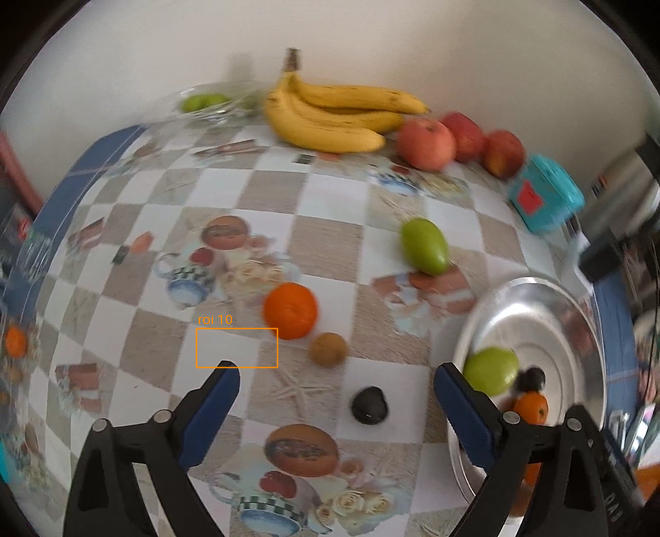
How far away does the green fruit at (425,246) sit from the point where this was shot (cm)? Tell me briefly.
Close to 20 centimeters.
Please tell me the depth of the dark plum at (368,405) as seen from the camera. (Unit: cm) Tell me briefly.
Approximately 16 centimeters.
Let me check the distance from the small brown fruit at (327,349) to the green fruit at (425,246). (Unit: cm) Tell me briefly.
Somewhere around 11 centimeters.
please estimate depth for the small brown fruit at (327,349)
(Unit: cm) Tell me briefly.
Somewhere near 17 centimeters.
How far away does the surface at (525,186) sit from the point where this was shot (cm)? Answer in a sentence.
The depth is 25 centimeters.
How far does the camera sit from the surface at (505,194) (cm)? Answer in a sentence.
Its depth is about 29 centimeters.
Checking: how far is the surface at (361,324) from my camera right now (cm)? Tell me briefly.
Roughly 20 centimeters from the viewpoint.
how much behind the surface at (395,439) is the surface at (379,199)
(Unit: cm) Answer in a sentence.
It's 9 centimeters deeper.
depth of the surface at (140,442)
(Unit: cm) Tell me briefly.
Roughly 5 centimeters from the viewpoint.
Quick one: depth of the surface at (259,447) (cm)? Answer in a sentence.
I'd say 15 centimeters.
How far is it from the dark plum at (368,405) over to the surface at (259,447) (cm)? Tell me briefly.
Roughly 9 centimeters in a straight line.
